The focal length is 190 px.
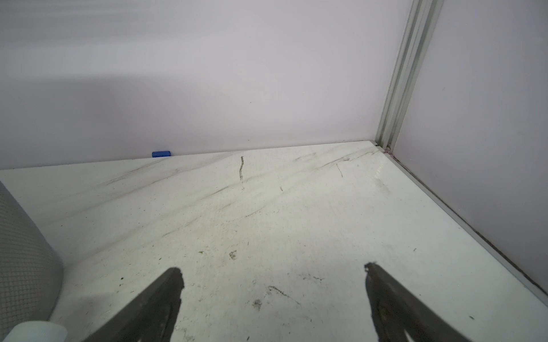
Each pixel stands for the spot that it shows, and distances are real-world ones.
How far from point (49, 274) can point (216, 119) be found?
11.90 inches

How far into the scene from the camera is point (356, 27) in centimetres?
33.8

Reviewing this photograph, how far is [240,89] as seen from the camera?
0.374 meters

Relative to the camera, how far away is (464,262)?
20.4 cm

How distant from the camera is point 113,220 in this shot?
262 mm

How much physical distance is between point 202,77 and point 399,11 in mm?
363

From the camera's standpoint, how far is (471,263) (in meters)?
0.203

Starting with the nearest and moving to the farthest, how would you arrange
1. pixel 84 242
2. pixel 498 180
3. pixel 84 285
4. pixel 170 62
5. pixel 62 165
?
pixel 84 285, pixel 84 242, pixel 498 180, pixel 170 62, pixel 62 165

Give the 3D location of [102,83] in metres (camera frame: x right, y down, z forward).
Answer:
(-0.302, -0.137, 0.344)

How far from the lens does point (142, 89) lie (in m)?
0.357

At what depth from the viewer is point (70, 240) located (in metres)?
0.240

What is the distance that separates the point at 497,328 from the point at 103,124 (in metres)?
0.600

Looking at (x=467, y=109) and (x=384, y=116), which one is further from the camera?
(x=384, y=116)

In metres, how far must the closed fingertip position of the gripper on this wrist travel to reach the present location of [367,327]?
0.133

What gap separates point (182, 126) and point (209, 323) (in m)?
0.337

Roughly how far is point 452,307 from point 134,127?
52.7cm

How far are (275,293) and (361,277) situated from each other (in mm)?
88

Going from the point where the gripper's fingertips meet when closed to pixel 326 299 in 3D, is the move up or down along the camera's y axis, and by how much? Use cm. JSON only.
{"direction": "down", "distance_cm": 6.7}

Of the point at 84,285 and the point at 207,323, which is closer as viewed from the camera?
the point at 207,323

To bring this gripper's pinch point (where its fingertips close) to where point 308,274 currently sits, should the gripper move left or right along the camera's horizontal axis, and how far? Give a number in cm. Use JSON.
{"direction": "right", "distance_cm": 4.0}

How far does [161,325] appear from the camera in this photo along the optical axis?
3.16 inches

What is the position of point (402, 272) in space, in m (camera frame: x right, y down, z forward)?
(0.136, 0.104, 0.197)

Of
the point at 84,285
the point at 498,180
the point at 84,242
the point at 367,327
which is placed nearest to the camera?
the point at 367,327

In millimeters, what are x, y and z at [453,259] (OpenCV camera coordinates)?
(197, 95, 207)

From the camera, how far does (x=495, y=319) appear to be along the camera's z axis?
0.165 meters

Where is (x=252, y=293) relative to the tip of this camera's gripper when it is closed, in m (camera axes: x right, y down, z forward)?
(-0.017, 0.065, 0.091)

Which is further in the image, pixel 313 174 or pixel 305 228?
pixel 313 174
